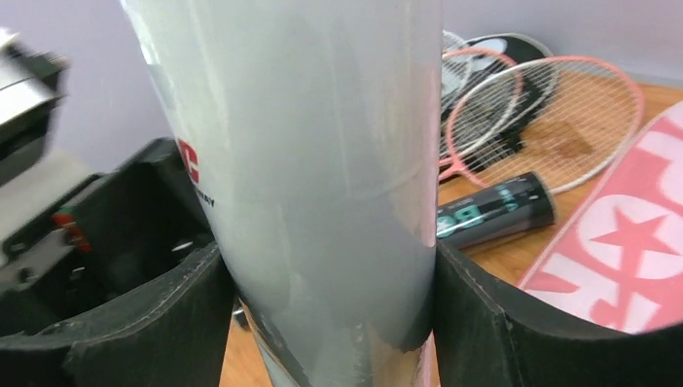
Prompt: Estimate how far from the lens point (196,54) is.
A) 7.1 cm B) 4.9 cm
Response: A)

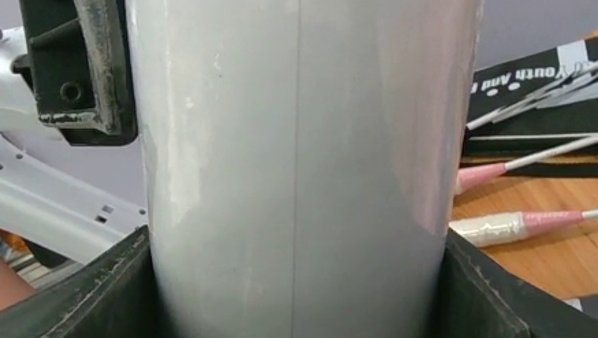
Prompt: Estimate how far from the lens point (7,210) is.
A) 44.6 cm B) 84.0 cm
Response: A)

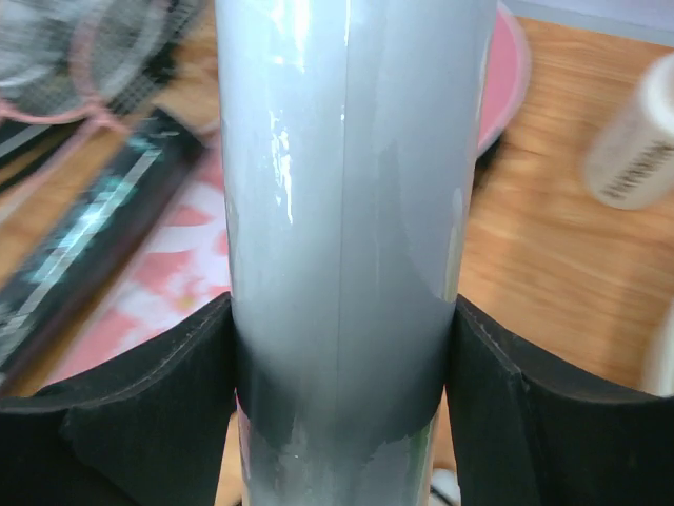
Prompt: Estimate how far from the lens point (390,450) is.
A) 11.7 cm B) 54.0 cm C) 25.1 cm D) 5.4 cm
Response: A)

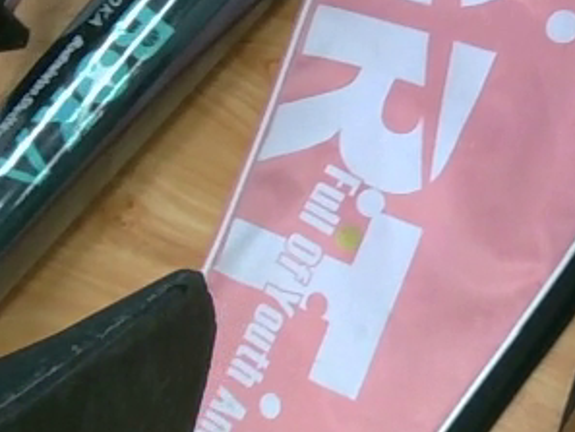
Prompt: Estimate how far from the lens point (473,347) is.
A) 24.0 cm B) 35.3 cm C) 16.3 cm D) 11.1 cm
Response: B)

